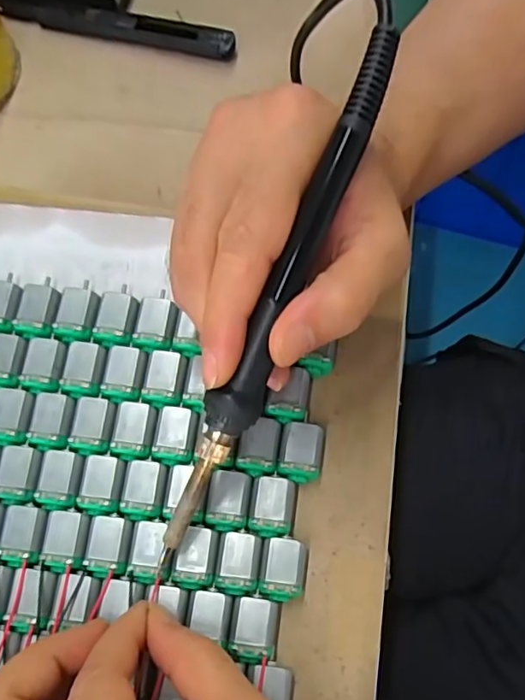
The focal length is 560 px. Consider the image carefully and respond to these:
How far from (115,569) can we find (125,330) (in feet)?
0.370

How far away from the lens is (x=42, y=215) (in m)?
0.322

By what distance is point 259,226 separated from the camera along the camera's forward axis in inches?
8.18

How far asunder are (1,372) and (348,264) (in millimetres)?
167

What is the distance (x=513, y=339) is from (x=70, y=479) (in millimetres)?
1048

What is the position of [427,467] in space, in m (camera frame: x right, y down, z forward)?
(0.111, 0.083, 0.363)

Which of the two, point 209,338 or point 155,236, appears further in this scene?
point 155,236

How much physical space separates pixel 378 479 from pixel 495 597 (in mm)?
162

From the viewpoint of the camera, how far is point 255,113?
8.75 inches

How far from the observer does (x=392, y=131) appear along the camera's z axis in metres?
0.267

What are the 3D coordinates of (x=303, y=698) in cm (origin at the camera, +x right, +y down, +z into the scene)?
(1.8, 15.3, 21.4)

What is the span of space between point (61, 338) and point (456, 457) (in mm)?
249

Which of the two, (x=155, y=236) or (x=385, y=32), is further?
(x=155, y=236)

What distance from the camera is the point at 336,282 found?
0.688ft

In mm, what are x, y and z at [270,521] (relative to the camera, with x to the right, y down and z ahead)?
(4, 78, 233)

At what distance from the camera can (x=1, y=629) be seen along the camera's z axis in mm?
215

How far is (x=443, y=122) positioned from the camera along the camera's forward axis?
280 millimetres

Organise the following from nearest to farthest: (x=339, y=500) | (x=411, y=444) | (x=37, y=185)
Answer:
(x=339, y=500), (x=37, y=185), (x=411, y=444)

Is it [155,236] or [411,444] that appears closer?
[155,236]

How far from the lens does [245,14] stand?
0.382 meters

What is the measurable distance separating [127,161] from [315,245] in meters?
0.163

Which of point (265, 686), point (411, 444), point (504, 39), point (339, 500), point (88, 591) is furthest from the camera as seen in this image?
point (411, 444)

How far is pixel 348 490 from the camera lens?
0.837ft
